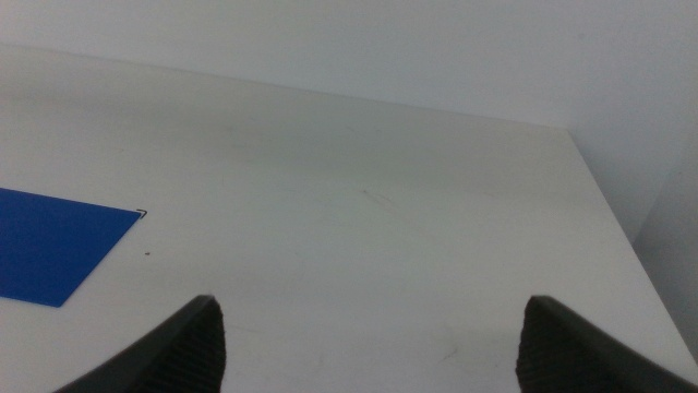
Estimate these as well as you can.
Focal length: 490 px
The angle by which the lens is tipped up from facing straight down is 57°.
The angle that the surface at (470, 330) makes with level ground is 0°.
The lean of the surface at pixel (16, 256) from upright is 88°.
